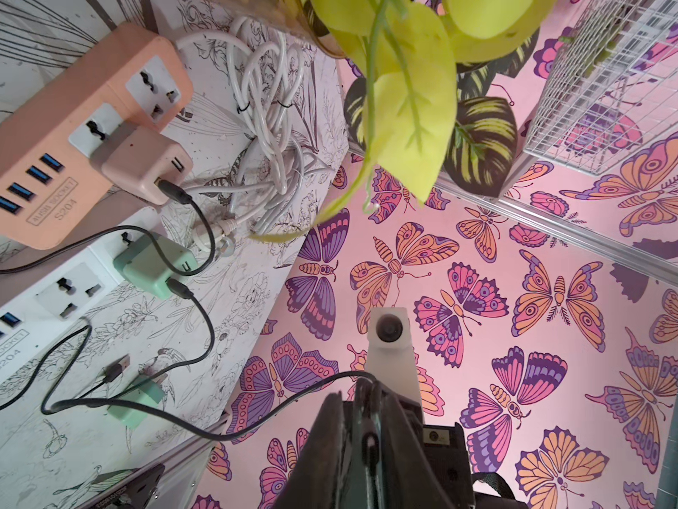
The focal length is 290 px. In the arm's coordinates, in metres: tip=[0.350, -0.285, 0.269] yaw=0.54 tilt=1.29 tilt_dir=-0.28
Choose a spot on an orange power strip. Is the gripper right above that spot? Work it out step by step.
Orange power strip: pixel (37, 132)
Going straight down, the gripper lands: left of the picture
Error right in the picture ≈ 0.049 m
Error up in the picture ≈ -0.034 m
Picture right, in the arm's axes = (cos(yaw), sin(yaw)) = (cos(0.54), sin(0.54)) = (0.858, 0.514)
Picture up, in the arm's axes = (-sin(yaw), cos(yaw)) = (-0.514, 0.858)
Move = error right · picture right + error up · picture up = 0.049 · (0.858, 0.514) + (-0.034) · (-0.514, 0.858) = (0.060, -0.004) m
New position = tip + move = (0.350, -0.285) + (0.060, -0.004) = (0.410, -0.289) m
Length of the move = √(0.060² + (-0.004)²) = 0.060 m
Lined up (within 0.02 m)? 0.060 ≥ 0.02, so no
